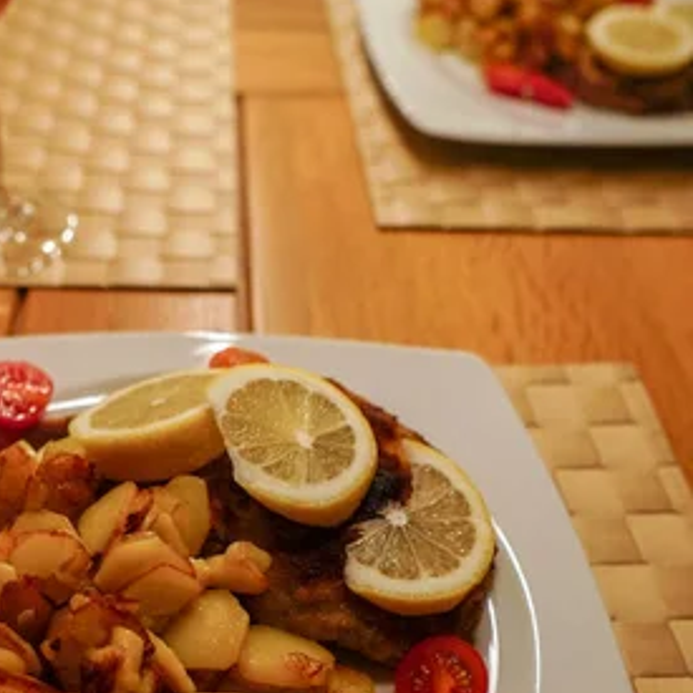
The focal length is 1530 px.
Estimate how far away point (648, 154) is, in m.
0.610
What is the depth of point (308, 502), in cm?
39.8
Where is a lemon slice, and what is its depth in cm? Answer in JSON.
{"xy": [424, 540], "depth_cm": 40.2}
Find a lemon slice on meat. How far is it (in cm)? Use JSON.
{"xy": [296, 442], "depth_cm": 40.9}
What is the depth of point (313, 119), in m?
0.643
